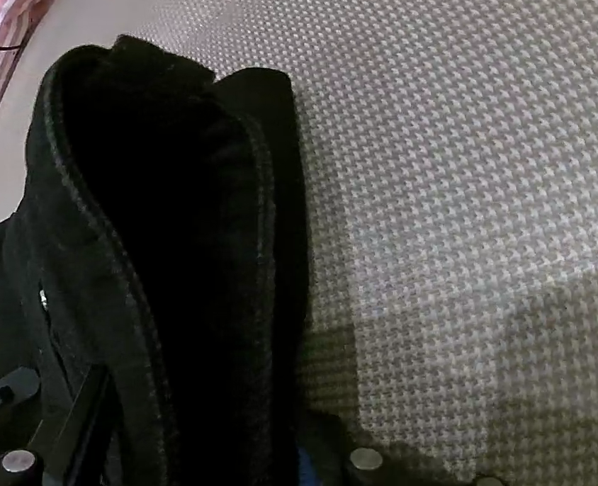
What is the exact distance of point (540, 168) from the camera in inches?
3.23

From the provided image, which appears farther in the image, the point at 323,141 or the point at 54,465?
the point at 323,141

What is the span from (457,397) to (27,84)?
1.671 feet

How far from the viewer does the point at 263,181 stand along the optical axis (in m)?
0.11

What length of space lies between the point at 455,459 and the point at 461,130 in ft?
0.24

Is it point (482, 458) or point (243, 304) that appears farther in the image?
point (243, 304)

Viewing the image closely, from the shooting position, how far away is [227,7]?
16.3 centimetres

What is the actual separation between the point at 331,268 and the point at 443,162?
40 millimetres

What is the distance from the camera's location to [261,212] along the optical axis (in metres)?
0.11

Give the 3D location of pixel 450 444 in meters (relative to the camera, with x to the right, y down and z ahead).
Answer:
(0.036, 0.043, 0.086)

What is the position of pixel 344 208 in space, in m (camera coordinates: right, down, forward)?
(0.012, -0.009, 0.115)

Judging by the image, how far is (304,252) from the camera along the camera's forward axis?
0.12 meters

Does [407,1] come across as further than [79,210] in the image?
Yes

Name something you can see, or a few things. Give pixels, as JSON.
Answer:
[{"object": "pants", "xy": [179, 281]}]

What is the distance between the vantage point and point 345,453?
0.08 meters

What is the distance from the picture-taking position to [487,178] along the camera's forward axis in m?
0.09

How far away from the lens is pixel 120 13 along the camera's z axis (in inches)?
9.55

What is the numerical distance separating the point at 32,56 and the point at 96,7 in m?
0.20
